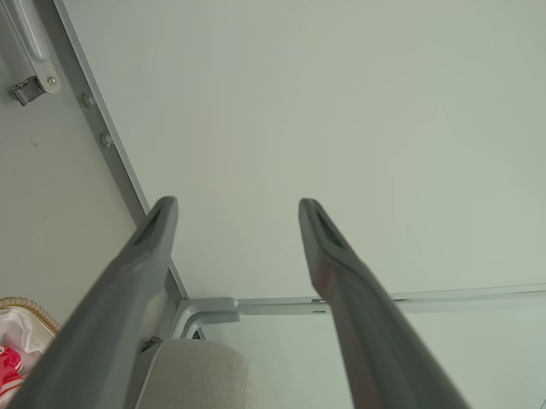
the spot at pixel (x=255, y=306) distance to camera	912 mm
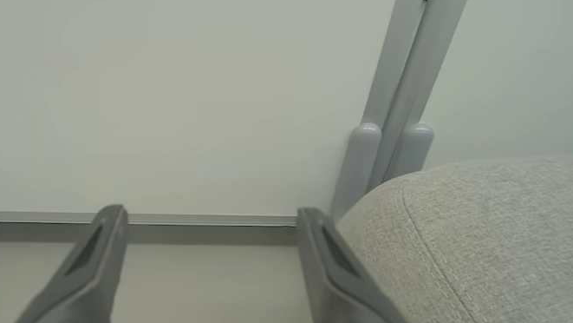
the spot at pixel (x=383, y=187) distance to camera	308 mm
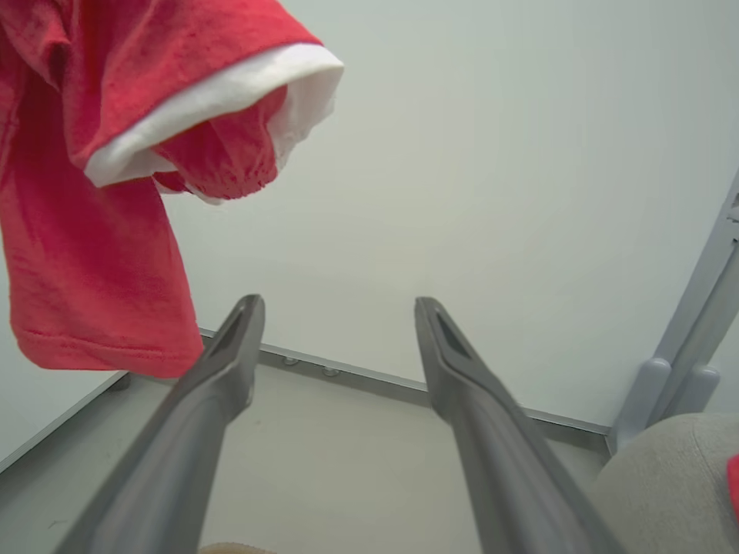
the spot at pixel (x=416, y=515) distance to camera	554 mm
